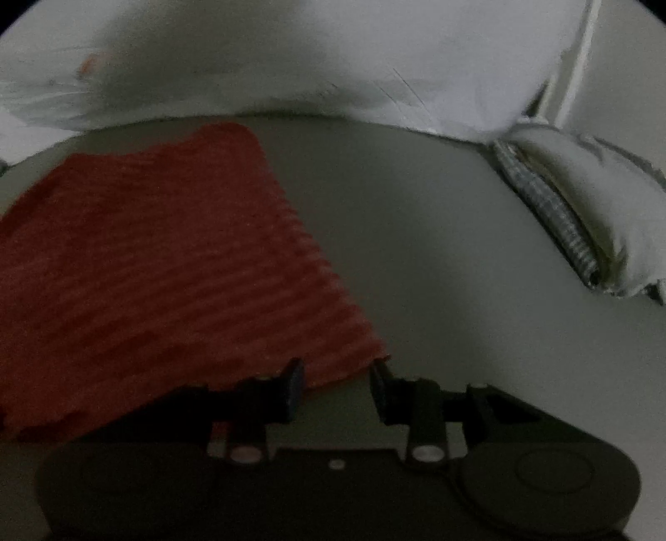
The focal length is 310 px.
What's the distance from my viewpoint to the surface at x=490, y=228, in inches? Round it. 11
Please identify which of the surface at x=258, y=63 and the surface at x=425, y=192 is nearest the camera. surface at x=425, y=192
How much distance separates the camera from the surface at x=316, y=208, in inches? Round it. 10
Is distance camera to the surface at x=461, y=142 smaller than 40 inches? yep
